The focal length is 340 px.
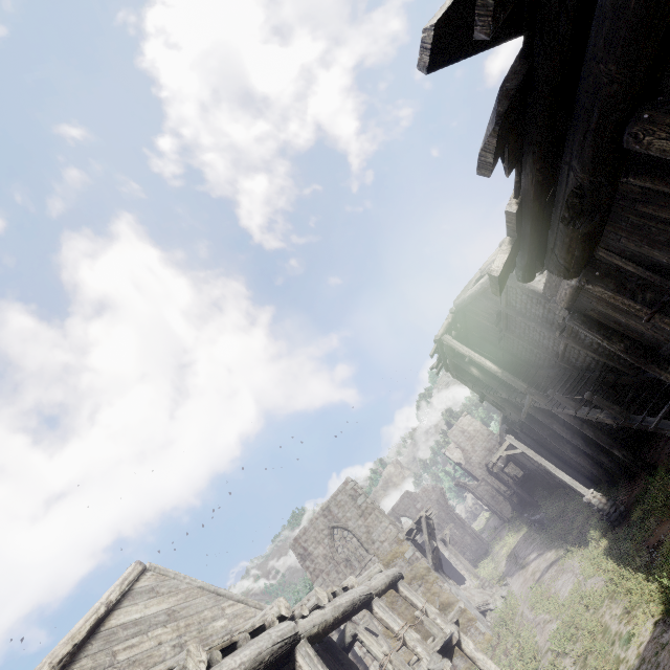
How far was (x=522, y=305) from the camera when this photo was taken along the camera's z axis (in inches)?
582

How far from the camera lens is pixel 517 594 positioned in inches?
713

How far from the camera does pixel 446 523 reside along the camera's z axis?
40688mm

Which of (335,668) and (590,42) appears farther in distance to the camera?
(335,668)

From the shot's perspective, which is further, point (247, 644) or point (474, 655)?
point (474, 655)

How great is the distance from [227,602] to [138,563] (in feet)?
9.07

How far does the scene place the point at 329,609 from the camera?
27.1 ft

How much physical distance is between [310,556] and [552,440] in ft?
54.6

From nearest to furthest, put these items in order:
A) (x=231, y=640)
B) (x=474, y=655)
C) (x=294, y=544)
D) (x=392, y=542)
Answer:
(x=231, y=640) → (x=474, y=655) → (x=392, y=542) → (x=294, y=544)

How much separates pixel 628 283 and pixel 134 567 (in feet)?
39.6

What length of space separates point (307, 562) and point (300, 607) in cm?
1635

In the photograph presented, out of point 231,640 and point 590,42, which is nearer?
point 590,42

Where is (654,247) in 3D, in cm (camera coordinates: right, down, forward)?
(575, -157, 603)

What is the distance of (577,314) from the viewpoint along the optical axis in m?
9.02

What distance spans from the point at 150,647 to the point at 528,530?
30.0 meters

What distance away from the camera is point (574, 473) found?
1988cm

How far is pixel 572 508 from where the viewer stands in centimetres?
2023

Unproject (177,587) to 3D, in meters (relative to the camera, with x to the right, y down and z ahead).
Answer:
(-4.26, 6.83, 9.05)

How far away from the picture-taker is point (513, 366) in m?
20.2

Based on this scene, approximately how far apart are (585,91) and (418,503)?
47174mm

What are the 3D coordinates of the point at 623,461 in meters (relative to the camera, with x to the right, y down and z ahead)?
(15.15, 6.63, 17.59)

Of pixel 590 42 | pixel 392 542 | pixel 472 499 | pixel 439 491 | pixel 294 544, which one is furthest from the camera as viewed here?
pixel 472 499

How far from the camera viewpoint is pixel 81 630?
22.4 ft
